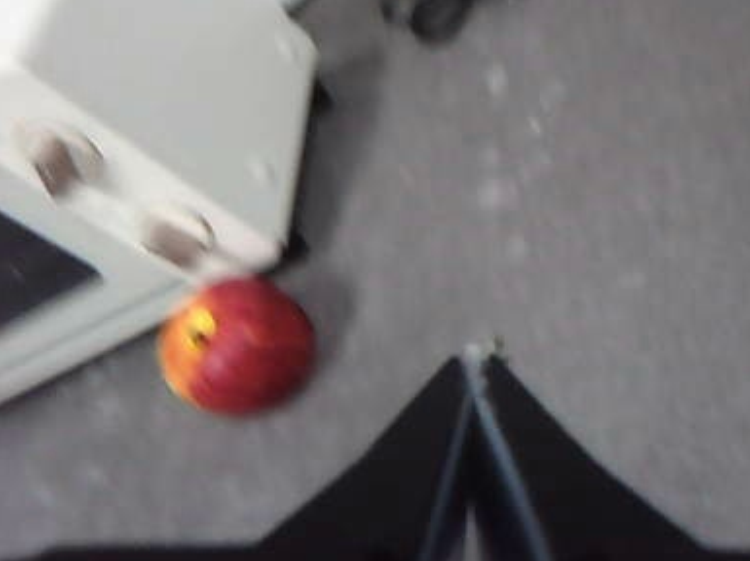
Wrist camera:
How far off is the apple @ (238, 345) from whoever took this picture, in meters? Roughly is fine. 0.44 meters
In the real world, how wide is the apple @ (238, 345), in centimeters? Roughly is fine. 7 centimeters
